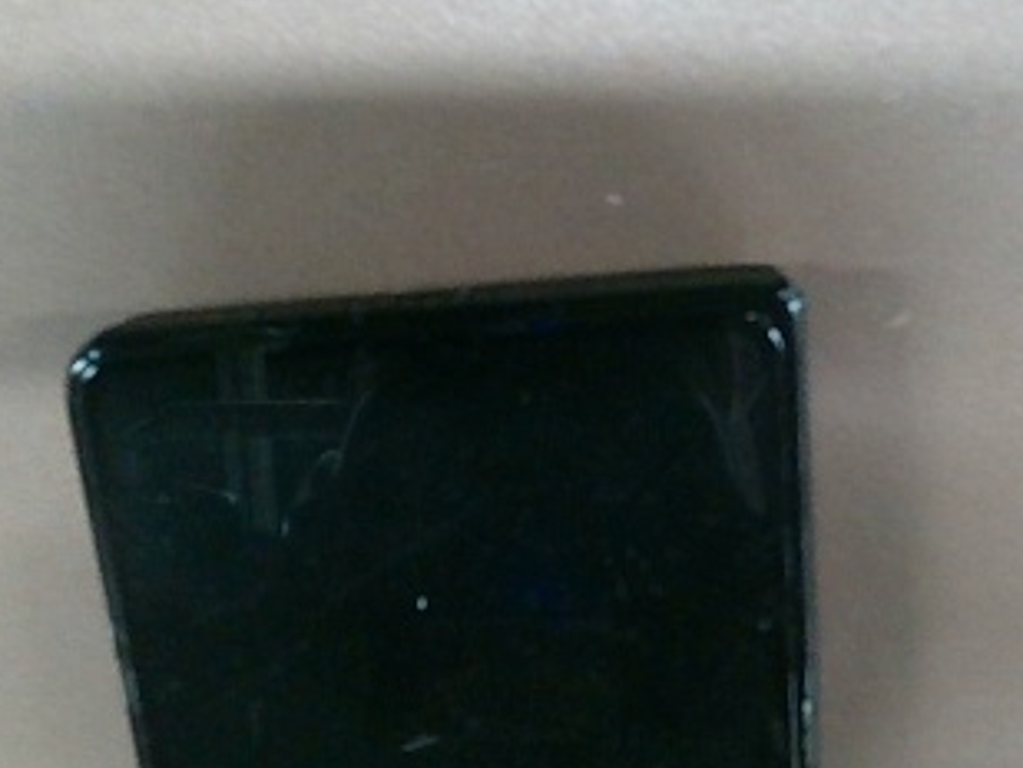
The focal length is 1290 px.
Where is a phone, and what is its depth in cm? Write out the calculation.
Pixel: (458, 551)
Endpoints: (141, 759), (810, 737)
Size in pixels = sqrt((810 - 141)^2 + (759 - 737)^2) = 669 px
Real size: about 6.8 cm
Distance = focal length * real size / size in pixels = 1290 * 6.8 / 669 = 13.1 cm
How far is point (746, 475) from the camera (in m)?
0.12
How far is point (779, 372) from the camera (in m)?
0.12
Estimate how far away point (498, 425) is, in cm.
11.9
